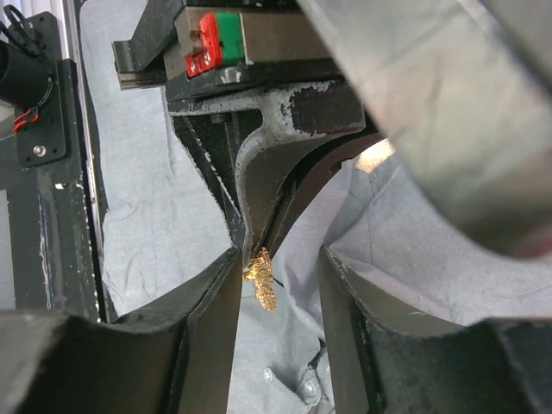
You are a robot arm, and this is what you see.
depth of pixel <341, 81> ... 6.6 cm
which farther pixel <286, 199> vs pixel <178, 228> ... pixel <178, 228>
deeper object, pixel <270, 296> vs pixel <177, 117> ... pixel <270, 296>
pixel <53, 252> camera distance ... 40.5 cm
pixel <299, 398> depth value ... 27.1 cm
est. distance pixel <178, 228> to pixel <177, 117> ... 24.4 cm
